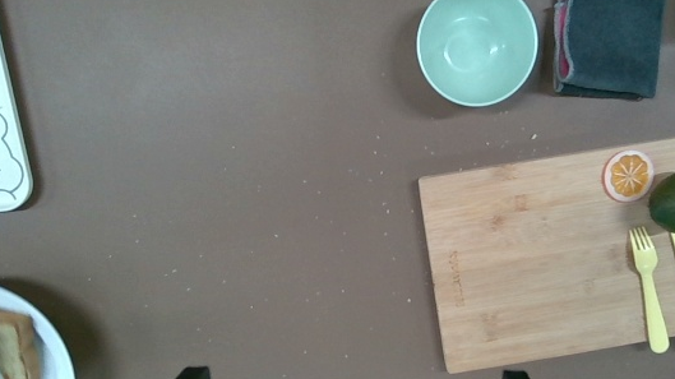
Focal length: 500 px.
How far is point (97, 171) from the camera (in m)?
0.550
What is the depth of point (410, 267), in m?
0.576
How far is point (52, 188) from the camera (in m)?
0.552
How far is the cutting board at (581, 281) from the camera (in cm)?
60.2
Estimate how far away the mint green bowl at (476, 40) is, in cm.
48.8
